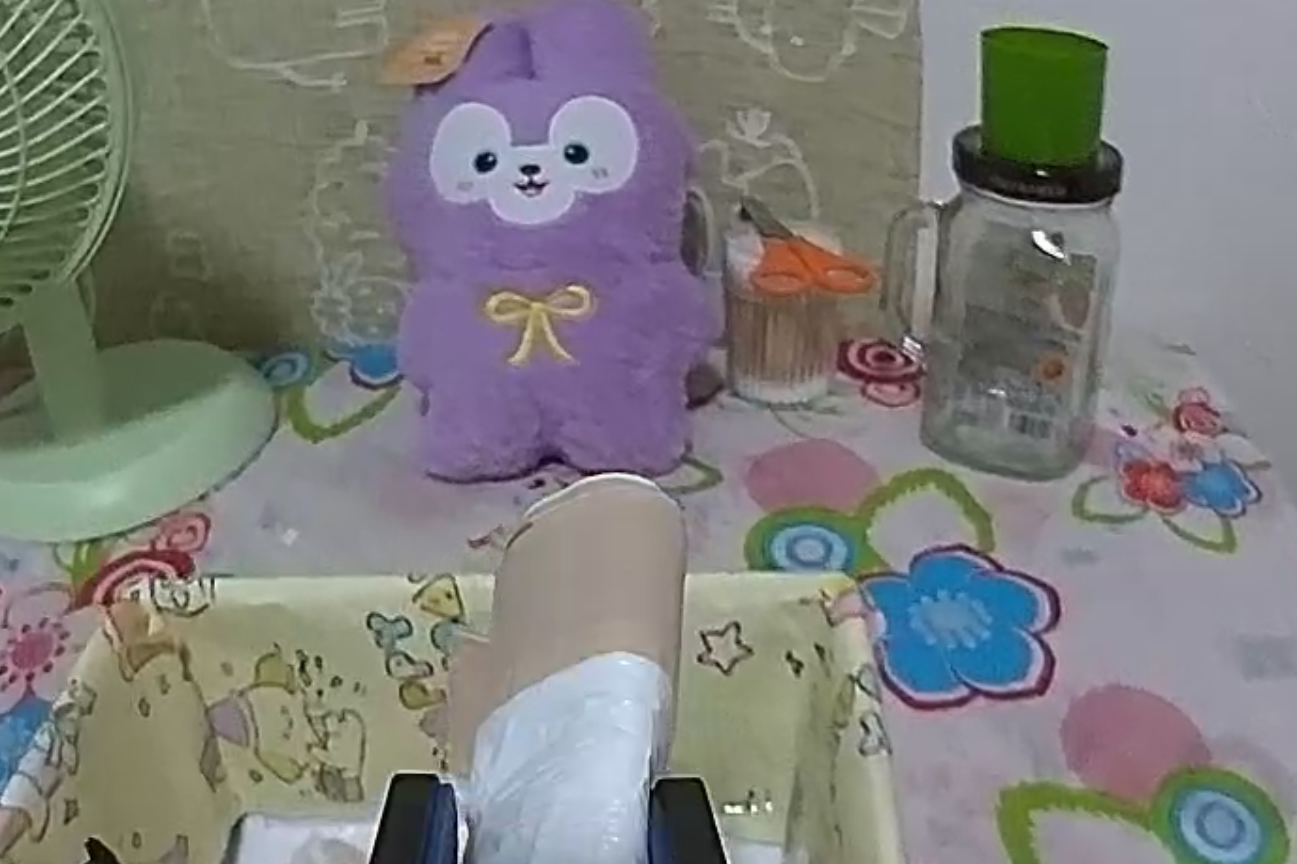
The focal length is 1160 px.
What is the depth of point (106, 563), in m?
0.493
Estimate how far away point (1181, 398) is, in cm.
52.3
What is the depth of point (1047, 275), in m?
0.429
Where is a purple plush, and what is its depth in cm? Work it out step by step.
Location: (554, 317)
Endpoints: (408, 250), (680, 228)
Size in pixels = √((680 − 408)² + (250 − 228)²) = 273 px
Physical size ≈ 12.1 cm
Distance = focal length × physical size ÷ size in pixels = 1160 × 12.1 ÷ 273 = 51.4 cm
